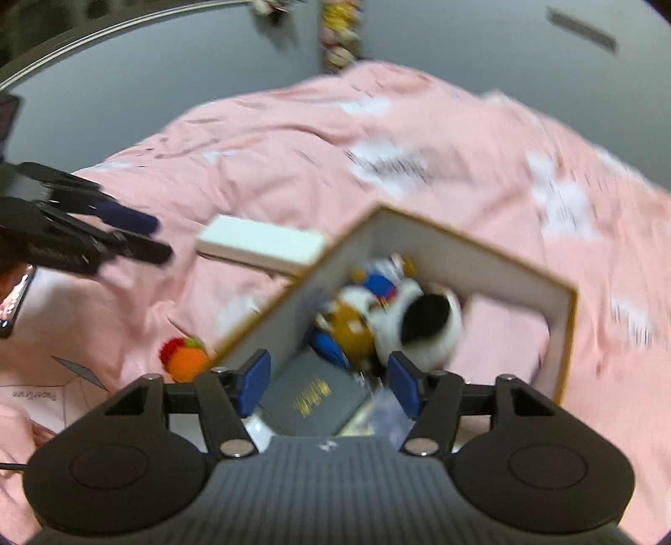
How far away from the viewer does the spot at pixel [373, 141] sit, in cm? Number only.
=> 52.8
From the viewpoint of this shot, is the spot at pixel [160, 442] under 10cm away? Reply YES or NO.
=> YES
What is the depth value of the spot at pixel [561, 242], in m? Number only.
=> 0.415
